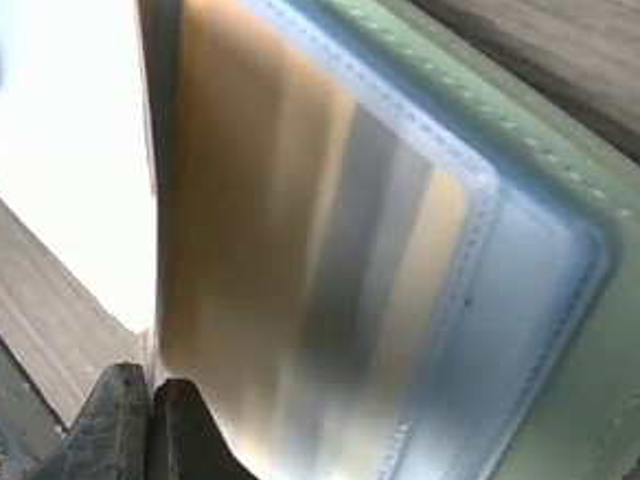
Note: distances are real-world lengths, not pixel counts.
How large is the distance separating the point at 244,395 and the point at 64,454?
6.1 cm

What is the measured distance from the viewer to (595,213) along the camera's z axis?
0.317 feet

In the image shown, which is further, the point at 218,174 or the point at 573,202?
the point at 218,174

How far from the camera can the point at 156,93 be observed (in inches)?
5.70

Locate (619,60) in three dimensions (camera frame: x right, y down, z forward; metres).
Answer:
(0.028, -0.017, 0.096)

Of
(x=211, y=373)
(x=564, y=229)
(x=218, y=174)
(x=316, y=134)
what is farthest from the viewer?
(x=211, y=373)

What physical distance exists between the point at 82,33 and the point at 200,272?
0.150ft

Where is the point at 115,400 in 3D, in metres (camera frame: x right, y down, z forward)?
(-0.027, 0.021, 0.122)

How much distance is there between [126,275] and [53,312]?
96 millimetres

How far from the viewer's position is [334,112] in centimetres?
11.6

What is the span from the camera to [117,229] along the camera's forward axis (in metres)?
0.178

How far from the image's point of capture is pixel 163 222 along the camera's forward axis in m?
0.159

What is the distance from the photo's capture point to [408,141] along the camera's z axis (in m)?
0.108

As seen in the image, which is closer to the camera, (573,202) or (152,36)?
(573,202)

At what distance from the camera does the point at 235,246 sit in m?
0.144

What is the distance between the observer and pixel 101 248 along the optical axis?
18.6 cm

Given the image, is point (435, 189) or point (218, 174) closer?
point (435, 189)

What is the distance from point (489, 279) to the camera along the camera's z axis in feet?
0.348

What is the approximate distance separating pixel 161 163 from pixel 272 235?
0.092 feet

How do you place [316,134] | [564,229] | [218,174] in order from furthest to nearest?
[218,174]
[316,134]
[564,229]

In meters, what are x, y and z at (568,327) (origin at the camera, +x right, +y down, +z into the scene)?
(0.025, 0.009, 0.102)

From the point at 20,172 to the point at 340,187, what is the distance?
0.349ft

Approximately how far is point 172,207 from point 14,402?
22.0 centimetres
